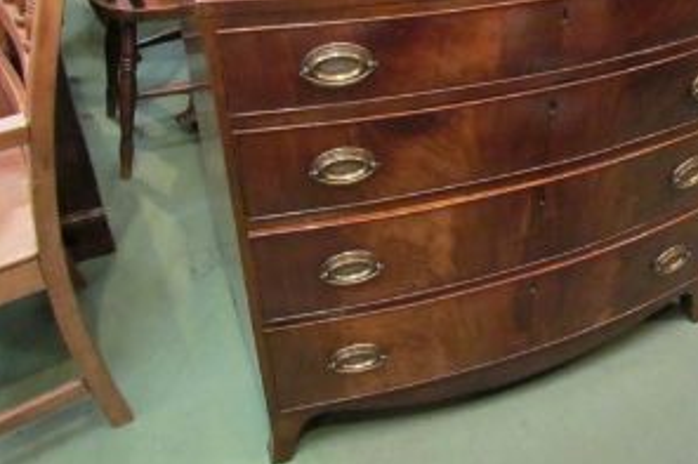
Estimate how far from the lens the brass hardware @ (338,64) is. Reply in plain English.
The range from the camera to the brass hardware @ (338,64) is 1.34 metres.
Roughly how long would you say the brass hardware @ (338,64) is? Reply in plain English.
End to end, the brass hardware @ (338,64) spans about 0.11 metres.
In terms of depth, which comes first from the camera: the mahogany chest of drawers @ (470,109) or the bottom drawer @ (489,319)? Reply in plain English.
Of the mahogany chest of drawers @ (470,109) and the bottom drawer @ (489,319), nearest the camera position is the mahogany chest of drawers.
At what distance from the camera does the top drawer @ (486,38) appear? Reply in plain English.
The top drawer @ (486,38) has a depth from the camera of 1.40 metres.
